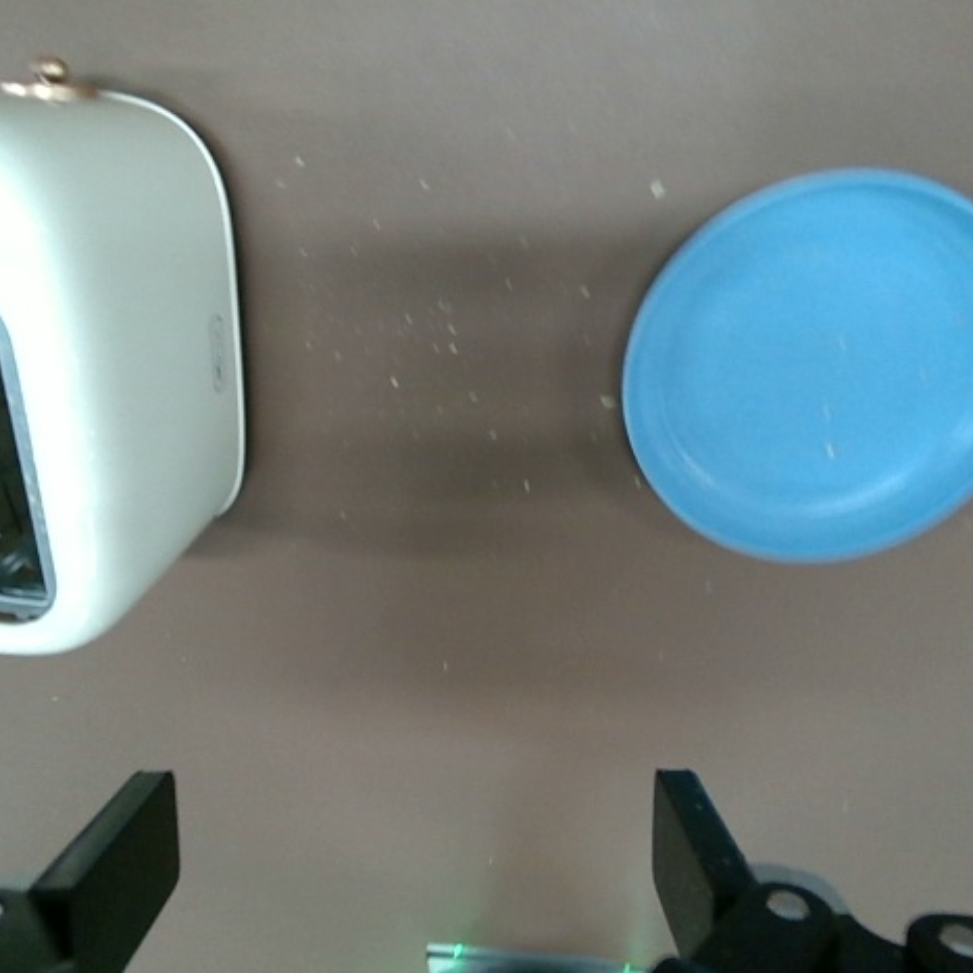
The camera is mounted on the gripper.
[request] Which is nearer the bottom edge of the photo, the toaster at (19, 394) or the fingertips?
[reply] The fingertips.
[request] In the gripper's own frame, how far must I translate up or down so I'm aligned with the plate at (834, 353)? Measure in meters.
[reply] Up: 0.106 m.
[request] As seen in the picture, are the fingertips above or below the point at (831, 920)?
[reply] Above.
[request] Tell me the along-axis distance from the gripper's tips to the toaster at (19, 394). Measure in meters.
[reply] Approximately 0.139 m.
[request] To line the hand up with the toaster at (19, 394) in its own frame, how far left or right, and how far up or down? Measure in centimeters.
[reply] Left: 15.6 cm, then up: 8.3 cm.
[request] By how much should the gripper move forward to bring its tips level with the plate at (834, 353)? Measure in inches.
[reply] Approximately 10.2 in.
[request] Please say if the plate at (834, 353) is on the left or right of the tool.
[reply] Right.
